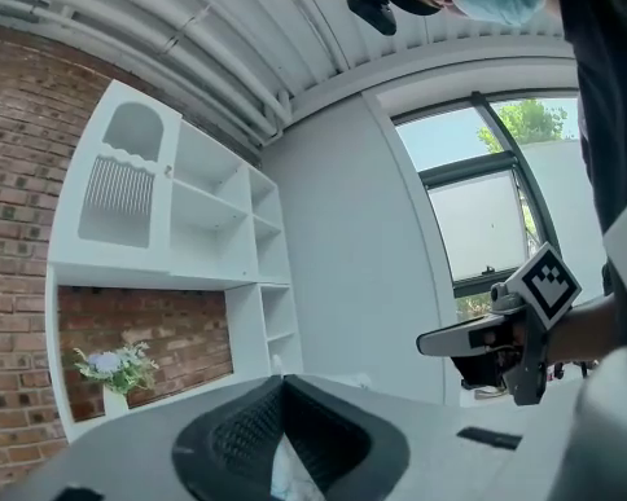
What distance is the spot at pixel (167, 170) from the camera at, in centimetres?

51.4cm from the camera.

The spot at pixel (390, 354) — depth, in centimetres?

Somewhere near 107.8cm.

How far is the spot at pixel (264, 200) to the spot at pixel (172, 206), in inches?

They're about 25.9in apart.

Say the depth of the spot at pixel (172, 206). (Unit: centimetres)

Roughly 66.2cm from the viewpoint.

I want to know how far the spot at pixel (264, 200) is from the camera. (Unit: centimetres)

Around 125.9cm.

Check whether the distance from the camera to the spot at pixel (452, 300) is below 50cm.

nope

